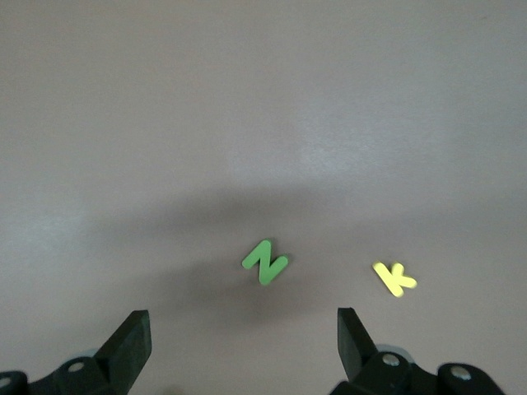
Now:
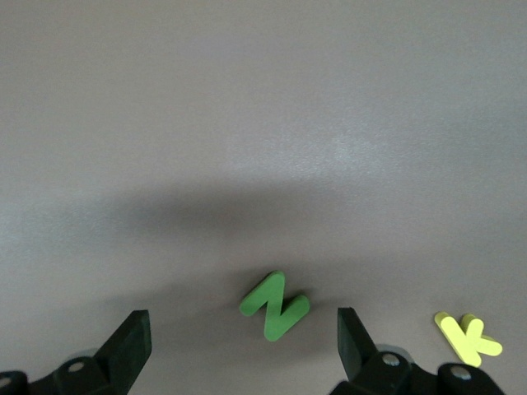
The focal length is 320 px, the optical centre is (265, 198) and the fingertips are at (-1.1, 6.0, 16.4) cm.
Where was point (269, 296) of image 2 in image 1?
[261, 255]
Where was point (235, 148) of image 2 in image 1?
[234, 158]
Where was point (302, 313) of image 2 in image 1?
[283, 265]
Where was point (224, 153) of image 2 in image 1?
[227, 162]
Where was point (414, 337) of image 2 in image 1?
[359, 277]
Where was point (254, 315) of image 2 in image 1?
[252, 267]
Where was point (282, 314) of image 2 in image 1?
[270, 267]
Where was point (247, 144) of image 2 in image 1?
[242, 155]
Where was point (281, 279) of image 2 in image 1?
[268, 244]
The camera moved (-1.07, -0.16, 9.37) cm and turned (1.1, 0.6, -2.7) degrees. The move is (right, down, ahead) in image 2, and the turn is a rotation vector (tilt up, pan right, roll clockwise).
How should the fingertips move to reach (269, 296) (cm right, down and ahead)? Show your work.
Match in image 1: (261, 255)
Lens distortion: small
Without the rotation = (261, 255) rotated by (-1.1, -0.6, 2.7) degrees = (255, 261)
Shift in y = 261 - 296 = -35 px
Pixels from centre = 261 - 198 = 63 px
Depth = (focal length * move down - pixels from centre * move ahead) / shift = (320 * (-0.16) - 63 * 9.37) / (-35) = (-51.2 - 590.31) / (-35) = -641.51 / (-35) = 18.3 cm
Right of the camera = (x - centre x) * depth / focal length = (269 - 265) * 18.3 / 320 = 0.2 cm
Down from the camera = (y - centre y) * depth / focal length = (296 - 198) * 18.3 / 320 = 5.6 cm
Offset = (right, down, depth) - fingertips = (0.2, 5.6, 18.3) - (-1.1, 6.0, 16.4) = (1.3, -0.4, 1.9) cm
If I closed now, would that point be between the fingertips? no
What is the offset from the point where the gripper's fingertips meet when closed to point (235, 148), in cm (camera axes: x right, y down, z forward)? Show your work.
Match in image 1: (234, 158)
Lens distortion: small
Without the rotation = (234, 158) rotated by (-1.1, -0.6, 2.7) degrees = (232, 163)
Shift in y = 163 - 148 = 15 px
Pixels from centre = 163 - 198 = -35 px
Depth = (focal length * move down - pixels from centre * move ahead) / shift = (320 * (-0.16) - (-35) * 9.37) / 15 = (-51.2 - (-327.95)) / 15 = 276.75 / 15 = 18.4 cm
Right of the camera = (x - centre x) * depth / focal length = (235 - 265) * 18.4 / 320 = -1.7 cm
Down from the camera = (y - centre y) * depth / focal length = (148 - 198) * 18.4 / 320 = -2.9 cm
Offset = (right, down, depth) - fingertips = (-1.7, -2.9, 18.4) - (-1.1, 6.0, 16.4) = (-0.6, -8.9, 2.0) cm
If I closed now, would that point be between the fingertips? no
